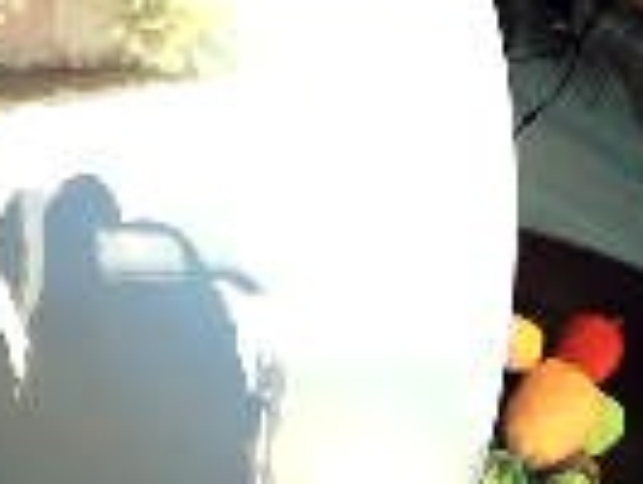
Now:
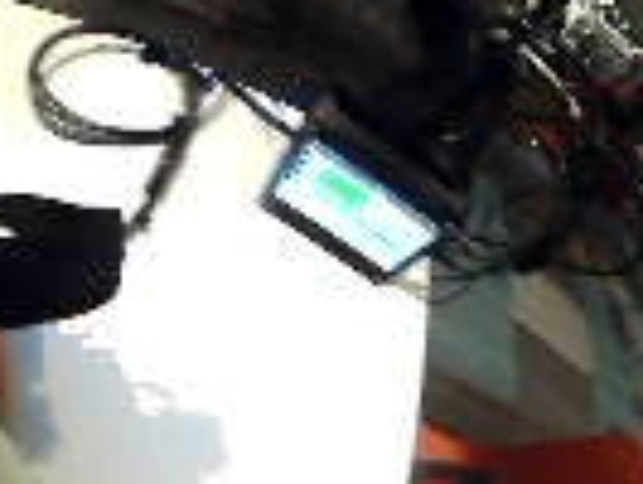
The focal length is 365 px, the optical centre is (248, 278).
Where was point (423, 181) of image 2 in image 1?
moved
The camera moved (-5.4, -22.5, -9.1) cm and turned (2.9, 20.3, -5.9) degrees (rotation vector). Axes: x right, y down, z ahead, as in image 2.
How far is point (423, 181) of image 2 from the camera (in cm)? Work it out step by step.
In image 1: it moved, so can't triangulate
Depth ≈ 22.6 cm
